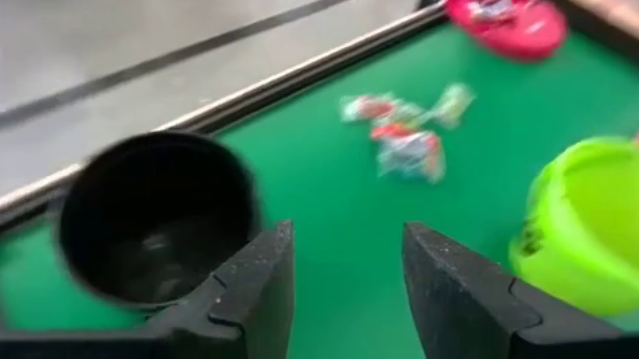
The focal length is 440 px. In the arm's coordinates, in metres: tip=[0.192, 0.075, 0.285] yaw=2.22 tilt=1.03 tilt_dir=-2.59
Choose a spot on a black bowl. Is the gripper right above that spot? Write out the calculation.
Black bowl: pixel (159, 215)
Spot straight below the gripper: below the picture
Error right in the picture ≈ -0.113 m
Error up in the picture ≈ 0.166 m
Picture right, in the arm's axes = (cos(yaw), sin(yaw)) = (cos(2.22), sin(2.22)) = (-0.605, 0.797)
Picture up, in the arm's axes = (-sin(yaw), cos(yaw)) = (-0.797, -0.605)
Move = error right × picture right + error up × picture up = -0.113 × (-0.605, 0.797) + 0.166 × (-0.797, -0.605) = (-0.064, -0.190) m
New position = tip + move = (0.192, 0.075) + (-0.064, -0.190) = (0.128, -0.115) m
Distance to move = √((-0.064)² + (-0.190)²) = 0.200 m
Lined up (within 0.02 m)? 0.200 ≥ 0.02, so no
